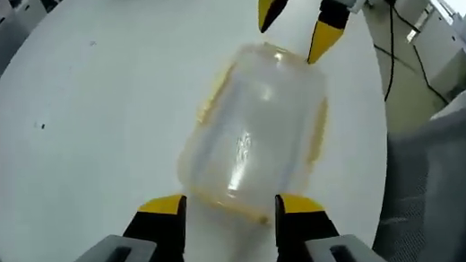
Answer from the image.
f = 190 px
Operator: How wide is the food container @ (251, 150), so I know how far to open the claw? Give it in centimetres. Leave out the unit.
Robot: 16.6
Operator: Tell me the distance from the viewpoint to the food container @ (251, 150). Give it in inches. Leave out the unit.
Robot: 9.1
